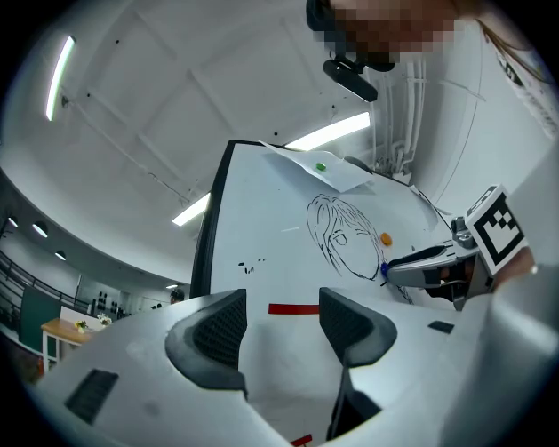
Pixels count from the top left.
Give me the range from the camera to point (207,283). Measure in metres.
Approx. 0.125 metres

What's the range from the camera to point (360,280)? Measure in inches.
Approx. 6.5 inches

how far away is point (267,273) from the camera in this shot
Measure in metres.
Approx. 0.148 metres

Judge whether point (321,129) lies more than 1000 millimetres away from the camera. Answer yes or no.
Yes

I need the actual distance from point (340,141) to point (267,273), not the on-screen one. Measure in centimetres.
Approx. 269.7 centimetres

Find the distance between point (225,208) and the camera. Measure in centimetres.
Approx. 19.4 centimetres

